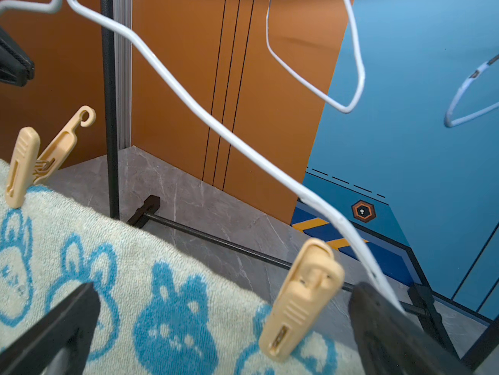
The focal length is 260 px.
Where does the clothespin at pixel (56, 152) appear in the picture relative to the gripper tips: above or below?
In the picture, the clothespin at pixel (56, 152) is above the gripper tips.
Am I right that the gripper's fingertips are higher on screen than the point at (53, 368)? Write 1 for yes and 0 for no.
1.
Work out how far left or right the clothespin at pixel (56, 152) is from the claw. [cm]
Estimate: 11.6 centimeters to the left.
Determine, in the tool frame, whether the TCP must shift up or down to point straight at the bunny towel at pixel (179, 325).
Shift down.
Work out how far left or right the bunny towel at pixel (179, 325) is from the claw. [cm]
Estimate: 2.4 centimeters to the left.
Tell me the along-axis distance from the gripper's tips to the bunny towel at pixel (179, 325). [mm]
20 millimeters more.
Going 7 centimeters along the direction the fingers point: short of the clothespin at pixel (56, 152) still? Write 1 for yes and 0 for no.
1
